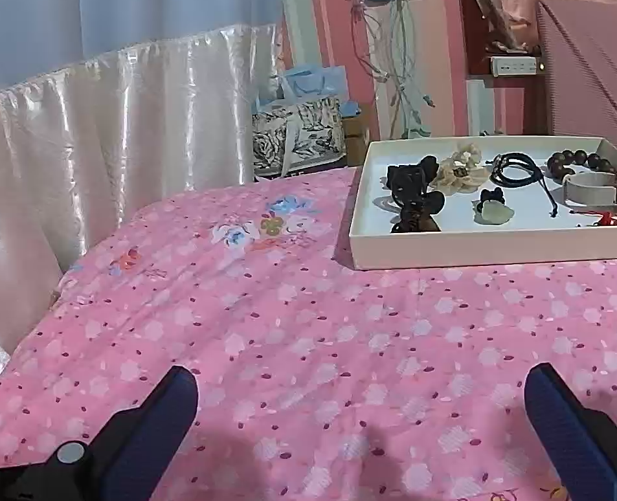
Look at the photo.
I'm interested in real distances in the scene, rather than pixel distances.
Between the spot at <614, 200> and the spot at <473, 411>, the distance is 28 cm.
The distance from the camera to the spot at <458, 456> is 17 cm.
The distance between the lens and the spot at <614, 200> is 31 cm.
The spot at <473, 411> and the spot at <74, 213> differ in depth, and the closer of them is the spot at <473, 411>.
The estimated depth of the spot at <336, 197> from the camera is 46 cm.
Along the camera's viewing axis, the spot at <236, 9> is 62 cm out.
The depth of the spot at <162, 281> is 36 cm.
